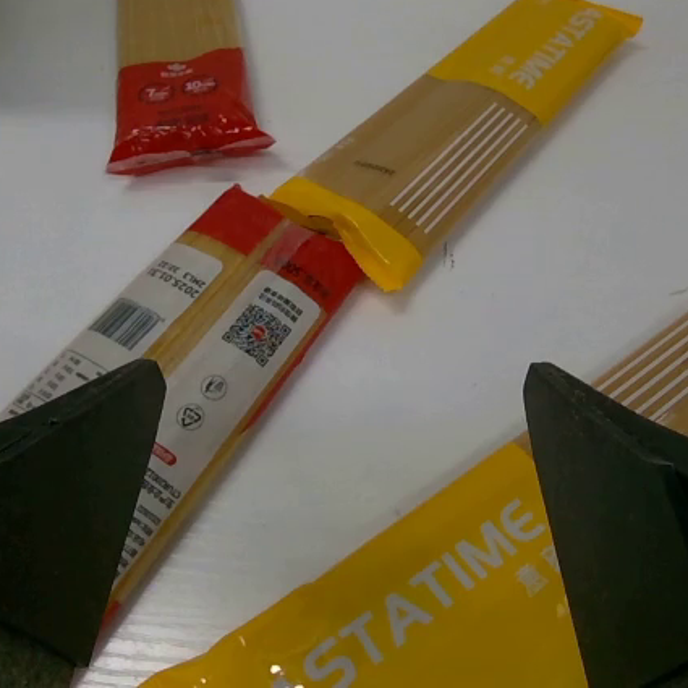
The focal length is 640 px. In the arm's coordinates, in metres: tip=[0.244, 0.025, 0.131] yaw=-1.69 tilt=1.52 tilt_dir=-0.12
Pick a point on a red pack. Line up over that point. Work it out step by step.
Red pack: at (183, 101)
Where the gripper would land: (348, 535)
Gap right in the image ≈ -0.099 m
Gap up in the image ≈ 0.230 m
Image right, in the arm's axes = (cos(yaw), sin(yaw)) = (cos(-1.69), sin(-1.69)) = (-0.119, -0.993)
Image up, in the arm's axes = (-sin(yaw), cos(yaw)) = (0.993, -0.119)
Move = gap right · image right + gap up · image up = -0.099 · (-0.119, -0.993) + 0.230 · (0.993, -0.119) = (0.240, 0.071) m
Target = tip + move = (0.244, 0.025) + (0.240, 0.071) = (0.484, 0.096) m
Distance to move = √(0.240² + 0.071²) = 0.250 m
Lined up to begin with (within 0.02 m)? 0.250 ≥ 0.02, so no
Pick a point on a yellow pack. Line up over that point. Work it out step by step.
Yellow pack: at (407, 174)
Where the gripper would land: (348, 535)
Gap right in the image ≈ 0.027 m
Gap up in the image ≈ 0.180 m
Image right, in the arm's axes = (cos(yaw), sin(yaw)) = (cos(-1.69), sin(-1.69)) = (-0.119, -0.993)
Image up, in the arm's axes = (-sin(yaw), cos(yaw)) = (0.993, -0.119)
Move = gap right · image right + gap up · image up = 0.027 · (-0.119, -0.993) + 0.180 · (0.993, -0.119) = (0.176, -0.048) m
Target = tip + move = (0.244, 0.025) + (0.176, -0.048) = (0.420, -0.023) m
Distance to move = √(0.176² + (-0.048)²) = 0.182 m
Lined up to begin with (within 0.02 m)? 0.182 ≥ 0.02, so no
